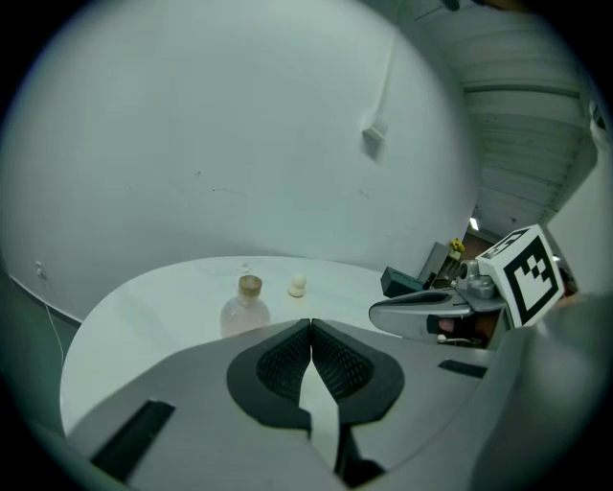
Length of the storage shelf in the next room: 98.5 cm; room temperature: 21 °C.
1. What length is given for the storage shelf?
The storage shelf's length is given as 98.5 cm.
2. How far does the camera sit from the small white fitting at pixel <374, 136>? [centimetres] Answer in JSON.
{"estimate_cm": 44.6}
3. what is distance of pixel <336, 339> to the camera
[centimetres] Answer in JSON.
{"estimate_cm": 7.4}
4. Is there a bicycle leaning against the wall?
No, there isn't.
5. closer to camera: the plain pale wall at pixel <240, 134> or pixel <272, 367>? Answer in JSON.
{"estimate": "pixel <272, 367>"}
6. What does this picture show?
A fisheye view over a gripper's dark jaws shows a white table with a stoppered bottle and a small pale object on it, a pale wall behind, and another gripper device with a black-and-white marker cube at the right.
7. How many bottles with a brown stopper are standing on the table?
There is one bottle with a brown stopper.
